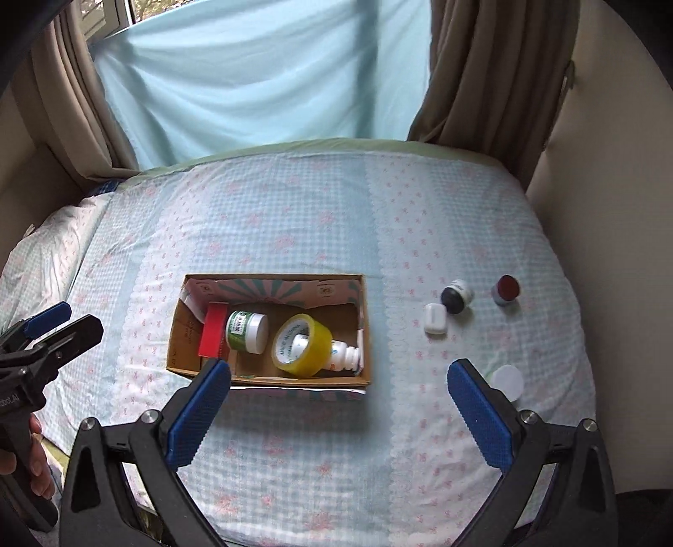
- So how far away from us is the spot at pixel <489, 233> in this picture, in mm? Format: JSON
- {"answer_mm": 541}
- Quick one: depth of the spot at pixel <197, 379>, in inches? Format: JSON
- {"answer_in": 3.6}
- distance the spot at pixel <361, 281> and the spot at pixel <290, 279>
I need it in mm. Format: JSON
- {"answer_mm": 111}
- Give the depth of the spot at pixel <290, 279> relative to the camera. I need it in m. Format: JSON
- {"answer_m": 0.404}
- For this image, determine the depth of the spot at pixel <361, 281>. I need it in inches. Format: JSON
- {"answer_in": 15.7}
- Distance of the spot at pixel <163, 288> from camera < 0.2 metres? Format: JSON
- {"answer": false}
